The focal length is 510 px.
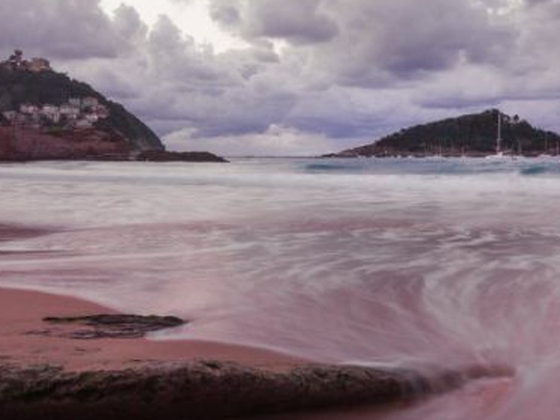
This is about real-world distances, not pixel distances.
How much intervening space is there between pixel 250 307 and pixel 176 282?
114 cm

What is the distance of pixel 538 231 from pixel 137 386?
8584 millimetres

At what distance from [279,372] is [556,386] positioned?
1.60 m

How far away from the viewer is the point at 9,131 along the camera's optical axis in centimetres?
7806

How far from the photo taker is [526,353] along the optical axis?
10.8 ft

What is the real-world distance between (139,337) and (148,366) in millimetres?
1040

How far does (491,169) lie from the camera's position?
48.1 m

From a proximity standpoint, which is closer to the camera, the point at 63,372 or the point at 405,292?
the point at 63,372

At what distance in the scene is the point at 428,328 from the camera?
3.75m

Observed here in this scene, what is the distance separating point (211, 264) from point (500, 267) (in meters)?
3.42

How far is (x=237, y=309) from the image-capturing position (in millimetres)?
4271

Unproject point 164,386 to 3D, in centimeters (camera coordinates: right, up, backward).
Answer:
(-45, -70, -218)

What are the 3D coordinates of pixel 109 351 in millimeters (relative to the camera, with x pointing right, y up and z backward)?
(-882, -737, -2871)

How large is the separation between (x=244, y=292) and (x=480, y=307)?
2.12 meters

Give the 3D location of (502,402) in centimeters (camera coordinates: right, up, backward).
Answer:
(116, -100, -261)

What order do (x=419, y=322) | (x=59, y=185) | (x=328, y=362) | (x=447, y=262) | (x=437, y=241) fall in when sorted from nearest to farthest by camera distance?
(x=328, y=362)
(x=419, y=322)
(x=447, y=262)
(x=437, y=241)
(x=59, y=185)

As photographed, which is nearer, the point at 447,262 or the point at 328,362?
the point at 328,362

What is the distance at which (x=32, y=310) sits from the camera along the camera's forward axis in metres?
3.93

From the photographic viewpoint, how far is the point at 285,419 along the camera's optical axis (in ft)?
7.62

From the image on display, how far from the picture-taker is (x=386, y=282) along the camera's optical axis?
5.25 meters

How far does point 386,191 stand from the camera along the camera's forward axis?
20.6 meters

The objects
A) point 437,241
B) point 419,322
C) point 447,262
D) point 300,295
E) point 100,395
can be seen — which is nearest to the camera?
point 100,395
